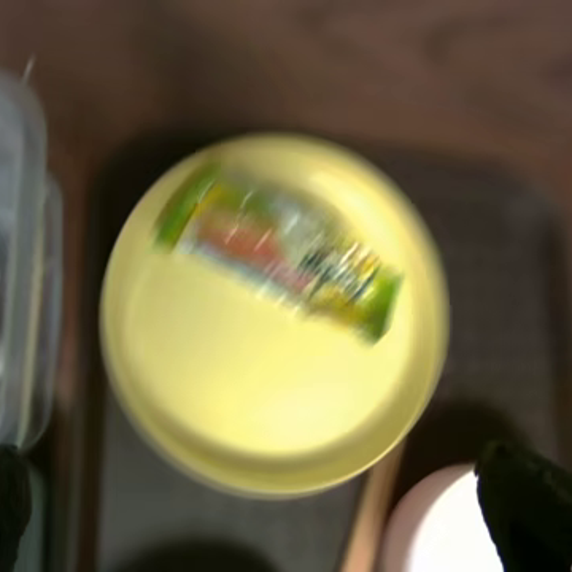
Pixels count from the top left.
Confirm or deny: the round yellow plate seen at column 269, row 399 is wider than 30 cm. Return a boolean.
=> False
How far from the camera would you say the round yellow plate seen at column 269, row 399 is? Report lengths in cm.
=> 28.1 cm.
